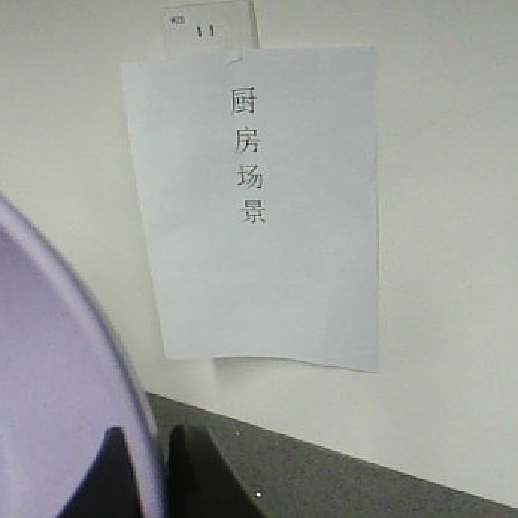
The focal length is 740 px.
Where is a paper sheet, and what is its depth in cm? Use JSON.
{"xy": [256, 144], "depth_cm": 62.4}
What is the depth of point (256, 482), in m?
0.740
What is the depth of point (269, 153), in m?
0.623
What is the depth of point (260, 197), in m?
0.645
